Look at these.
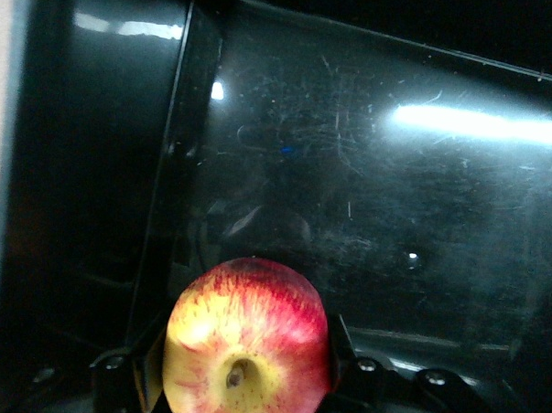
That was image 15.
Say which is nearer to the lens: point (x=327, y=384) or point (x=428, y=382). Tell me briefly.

Pretty sure it's point (x=428, y=382).

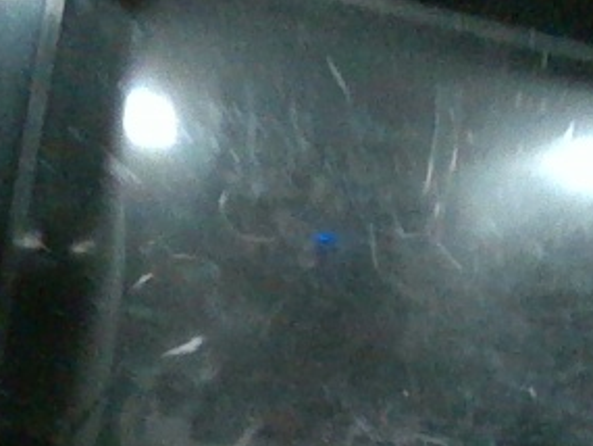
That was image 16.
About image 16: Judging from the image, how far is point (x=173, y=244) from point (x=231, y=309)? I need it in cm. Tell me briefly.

They're about 2.2 cm apart.

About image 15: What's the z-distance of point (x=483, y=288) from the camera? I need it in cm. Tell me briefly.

Roughly 19.7 cm.

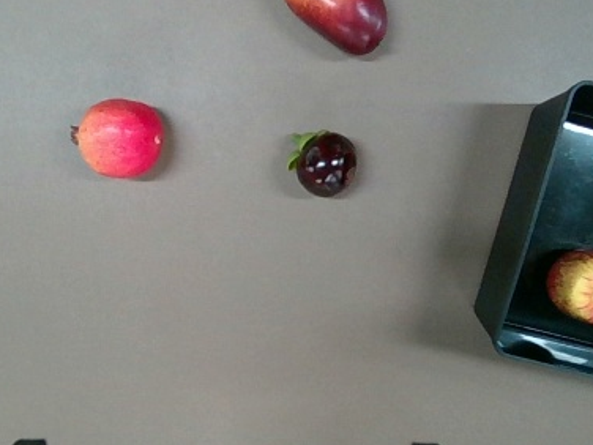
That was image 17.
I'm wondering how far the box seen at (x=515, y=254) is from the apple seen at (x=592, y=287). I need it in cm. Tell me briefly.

That's roughly 8.8 cm.

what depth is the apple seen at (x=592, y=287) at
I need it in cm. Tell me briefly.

56.9 cm from the camera.

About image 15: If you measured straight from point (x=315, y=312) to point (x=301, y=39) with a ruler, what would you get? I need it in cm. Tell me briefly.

13.1 cm

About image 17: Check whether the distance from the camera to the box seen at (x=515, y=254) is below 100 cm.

Yes

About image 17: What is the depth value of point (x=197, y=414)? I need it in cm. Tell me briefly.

Around 65.2 cm.

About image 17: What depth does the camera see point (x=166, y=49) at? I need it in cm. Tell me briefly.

60.8 cm or so.

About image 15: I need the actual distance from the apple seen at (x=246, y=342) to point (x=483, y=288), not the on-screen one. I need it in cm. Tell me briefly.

About 14.5 cm.

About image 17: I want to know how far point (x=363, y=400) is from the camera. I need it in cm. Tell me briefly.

64.9 cm.

